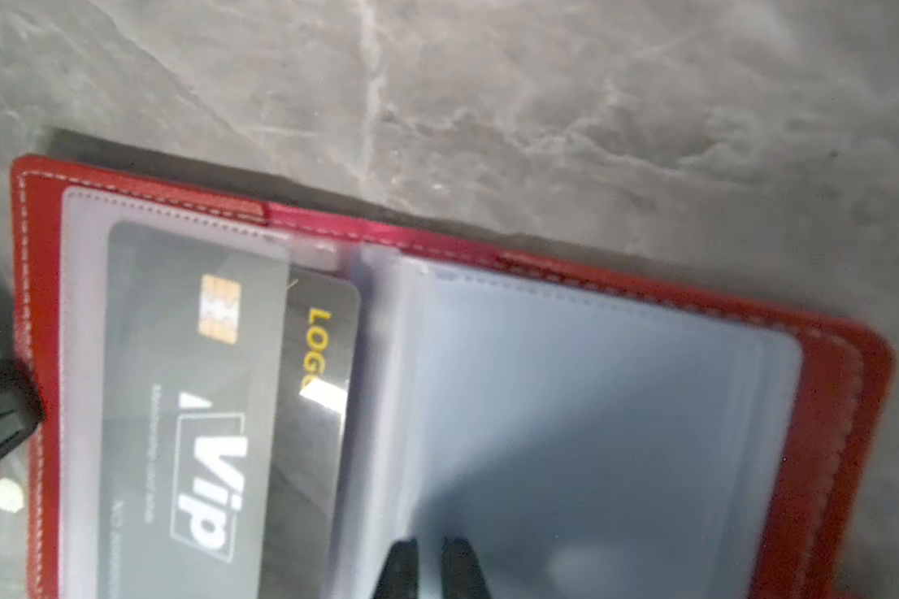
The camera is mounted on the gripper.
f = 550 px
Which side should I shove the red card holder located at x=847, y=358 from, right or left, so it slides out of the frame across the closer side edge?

left

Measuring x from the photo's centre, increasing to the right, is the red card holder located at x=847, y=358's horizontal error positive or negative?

positive

